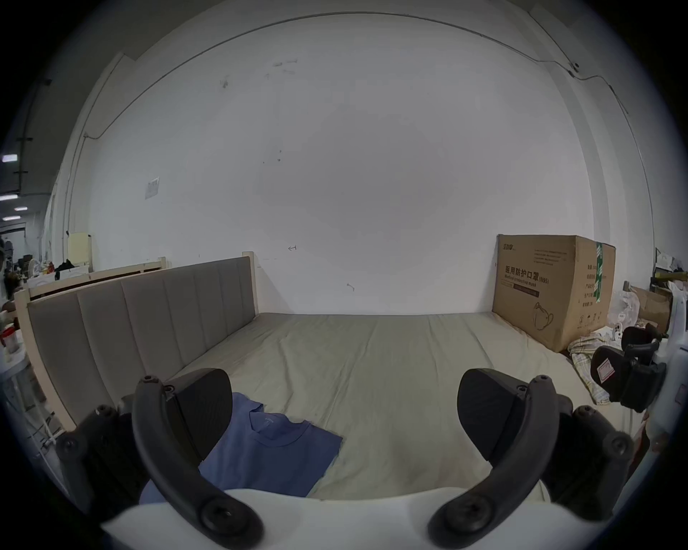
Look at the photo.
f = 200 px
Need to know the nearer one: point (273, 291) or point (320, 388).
point (320, 388)
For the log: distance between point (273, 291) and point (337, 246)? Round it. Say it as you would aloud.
forty-seven centimetres
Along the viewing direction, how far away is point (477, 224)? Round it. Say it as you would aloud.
one hundred three centimetres
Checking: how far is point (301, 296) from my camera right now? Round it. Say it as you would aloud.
one hundred seventeen centimetres
